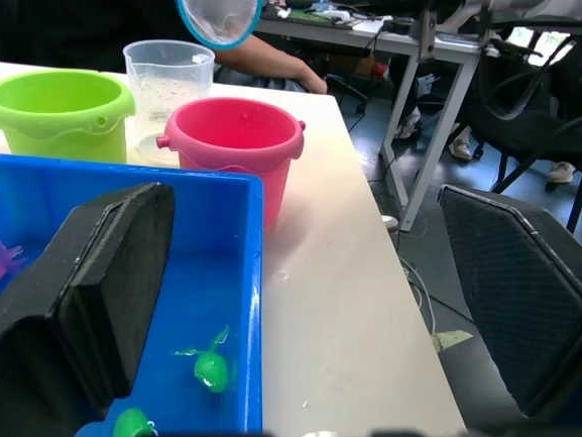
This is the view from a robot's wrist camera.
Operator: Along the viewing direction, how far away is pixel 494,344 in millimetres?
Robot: Approximately 78 millimetres
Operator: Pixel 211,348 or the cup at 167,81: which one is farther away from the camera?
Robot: The cup at 167,81
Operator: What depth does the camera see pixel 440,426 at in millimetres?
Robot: Approximately 234 millimetres
